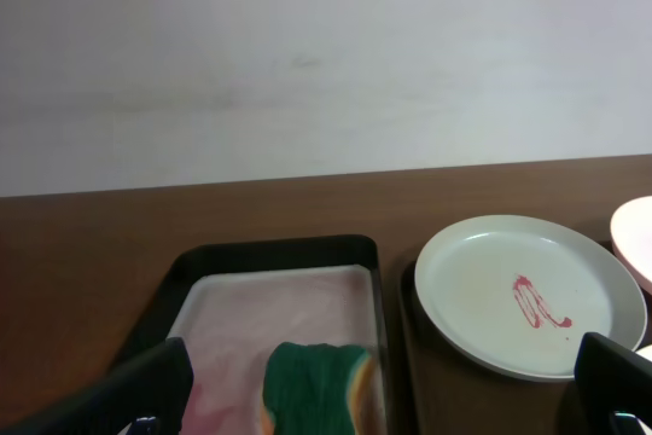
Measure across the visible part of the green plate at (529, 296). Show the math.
Actual size ~ 18.2 cm
Edge pixels: (415, 270), (644, 327)
Size in pixels = sqrt((644 - 415)**2 + (327 - 270)**2) = 236 px
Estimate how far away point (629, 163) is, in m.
0.627
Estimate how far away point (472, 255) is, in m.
0.386
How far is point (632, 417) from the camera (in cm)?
7.7
